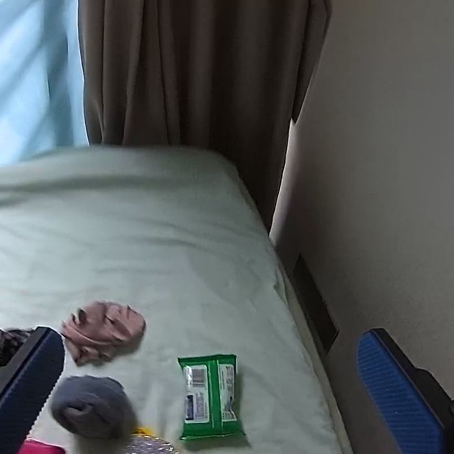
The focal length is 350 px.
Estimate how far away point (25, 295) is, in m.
0.47
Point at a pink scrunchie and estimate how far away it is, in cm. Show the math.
Location: (105, 328)
Edges: (91, 302), (116, 357)
Apparent size = √((116 − 91)² + (357 − 302)²) = 60 px
Physical size ≈ 7.7 cm
Distance from the camera = focal length × physical size ÷ apparent size = 350 × 7.7 ÷ 60 = 44.9 cm
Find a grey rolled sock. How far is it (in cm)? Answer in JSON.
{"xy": [91, 407], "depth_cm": 30.1}
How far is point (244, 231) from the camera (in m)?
0.60
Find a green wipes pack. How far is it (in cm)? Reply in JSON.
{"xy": [210, 396], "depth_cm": 36.3}
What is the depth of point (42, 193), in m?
0.64
